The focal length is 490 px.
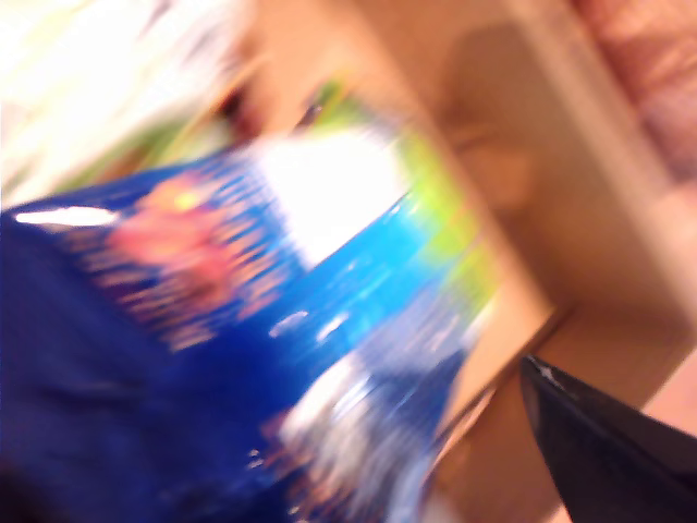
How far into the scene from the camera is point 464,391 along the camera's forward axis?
0.656ft

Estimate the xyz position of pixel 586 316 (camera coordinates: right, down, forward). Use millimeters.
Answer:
(102, 22, 219)

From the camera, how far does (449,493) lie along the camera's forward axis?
0.634 ft

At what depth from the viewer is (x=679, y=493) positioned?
0.07 metres

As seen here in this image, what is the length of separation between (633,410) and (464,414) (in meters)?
0.11

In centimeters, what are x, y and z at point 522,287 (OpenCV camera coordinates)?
(7.2, 0.8, 21.3)

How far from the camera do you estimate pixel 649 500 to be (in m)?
0.08

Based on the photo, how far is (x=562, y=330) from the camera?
0.22 meters

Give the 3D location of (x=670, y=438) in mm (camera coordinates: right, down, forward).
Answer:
(55, 30, 87)

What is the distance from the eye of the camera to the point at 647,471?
8.1cm

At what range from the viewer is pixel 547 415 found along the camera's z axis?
0.12 meters

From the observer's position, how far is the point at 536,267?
216 mm

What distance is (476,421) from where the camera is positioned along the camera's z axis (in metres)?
0.20

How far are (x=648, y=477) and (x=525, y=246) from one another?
14.3 cm

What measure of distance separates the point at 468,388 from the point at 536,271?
6.0 centimetres
